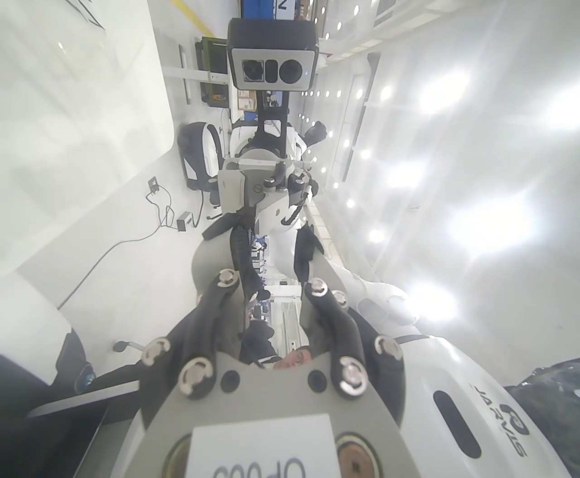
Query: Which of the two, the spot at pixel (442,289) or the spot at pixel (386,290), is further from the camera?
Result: the spot at pixel (442,289)
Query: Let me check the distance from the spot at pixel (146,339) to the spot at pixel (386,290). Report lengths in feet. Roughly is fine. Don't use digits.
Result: six feet
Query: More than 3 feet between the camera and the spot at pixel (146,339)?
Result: yes
